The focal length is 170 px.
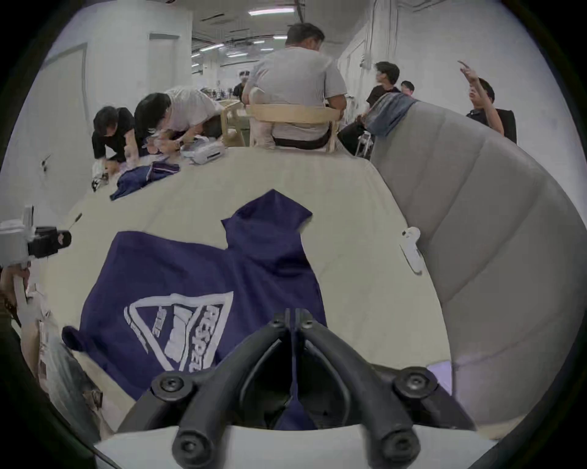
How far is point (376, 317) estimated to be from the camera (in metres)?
0.295

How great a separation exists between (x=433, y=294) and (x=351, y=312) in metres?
0.233

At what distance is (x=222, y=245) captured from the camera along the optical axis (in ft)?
1.297

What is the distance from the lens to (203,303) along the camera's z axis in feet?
0.966

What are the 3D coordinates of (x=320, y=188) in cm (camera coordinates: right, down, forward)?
(9.4, -16.3, 59.1)

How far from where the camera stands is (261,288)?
1.072 feet

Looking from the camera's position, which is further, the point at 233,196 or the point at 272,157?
the point at 272,157

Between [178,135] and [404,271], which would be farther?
[178,135]

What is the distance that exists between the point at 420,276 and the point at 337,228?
261 millimetres

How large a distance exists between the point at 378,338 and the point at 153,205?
0.769m

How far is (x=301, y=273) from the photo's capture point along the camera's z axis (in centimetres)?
35.4

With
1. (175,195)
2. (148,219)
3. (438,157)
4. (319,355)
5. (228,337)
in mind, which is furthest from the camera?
(175,195)

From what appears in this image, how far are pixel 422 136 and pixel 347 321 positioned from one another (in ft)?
1.797

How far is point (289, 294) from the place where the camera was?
321mm

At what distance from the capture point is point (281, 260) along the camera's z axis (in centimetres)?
36.0

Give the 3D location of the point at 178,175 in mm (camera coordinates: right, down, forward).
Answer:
(-515, -267, 641)

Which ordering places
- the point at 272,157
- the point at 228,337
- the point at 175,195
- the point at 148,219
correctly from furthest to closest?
the point at 272,157 > the point at 175,195 > the point at 148,219 > the point at 228,337

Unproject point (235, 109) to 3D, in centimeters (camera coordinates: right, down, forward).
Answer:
(-47.2, -102.0, 112.0)

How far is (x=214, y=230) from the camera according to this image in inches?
16.76

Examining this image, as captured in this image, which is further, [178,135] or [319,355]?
[178,135]

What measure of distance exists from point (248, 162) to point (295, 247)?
0.531m

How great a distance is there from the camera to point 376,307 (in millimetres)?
309

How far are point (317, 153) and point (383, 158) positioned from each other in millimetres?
350
